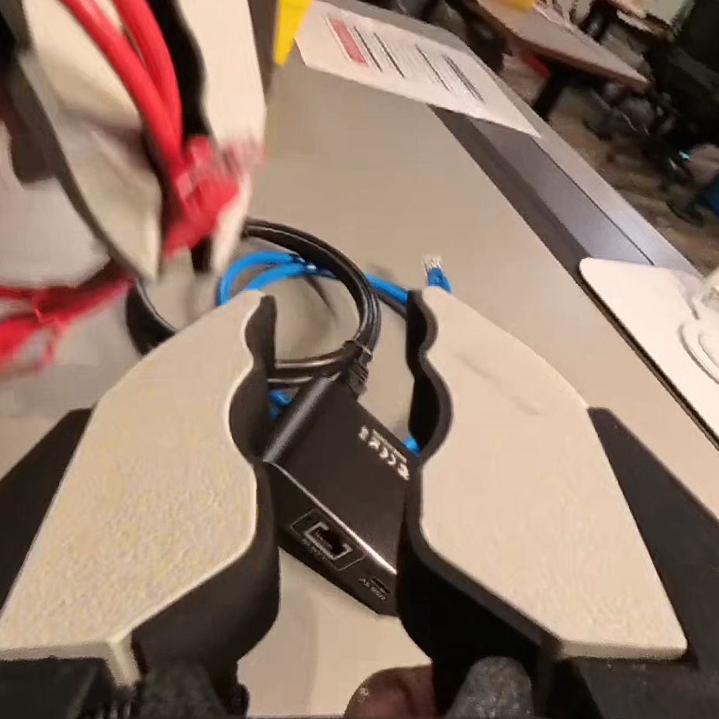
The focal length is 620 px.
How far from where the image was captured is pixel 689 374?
16.81 inches

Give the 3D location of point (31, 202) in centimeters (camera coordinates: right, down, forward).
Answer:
(-16.0, -7.8, 29.7)

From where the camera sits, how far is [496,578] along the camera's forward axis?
0.231 ft

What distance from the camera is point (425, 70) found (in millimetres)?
694

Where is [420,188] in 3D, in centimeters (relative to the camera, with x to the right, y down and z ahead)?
(4.6, -13.4, 47.8)

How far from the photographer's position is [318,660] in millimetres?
203

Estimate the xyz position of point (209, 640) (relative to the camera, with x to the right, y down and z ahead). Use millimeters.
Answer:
(-17, 31, 71)

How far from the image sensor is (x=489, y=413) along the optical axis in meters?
0.09

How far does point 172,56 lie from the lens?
17.3 cm

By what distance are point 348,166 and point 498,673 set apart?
43.1 centimetres

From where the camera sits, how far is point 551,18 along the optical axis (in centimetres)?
275.2

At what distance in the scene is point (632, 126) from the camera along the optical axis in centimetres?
468.7

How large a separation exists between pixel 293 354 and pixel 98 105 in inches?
6.41

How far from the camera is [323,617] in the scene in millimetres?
213
